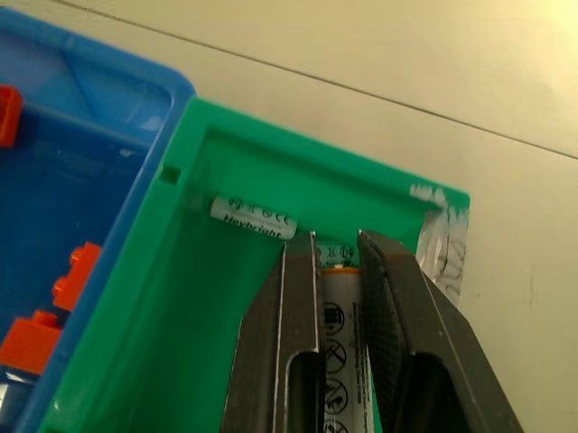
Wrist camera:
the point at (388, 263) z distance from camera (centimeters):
7
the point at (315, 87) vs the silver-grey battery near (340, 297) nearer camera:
silver-grey battery near (340, 297)
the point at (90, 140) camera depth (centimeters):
19
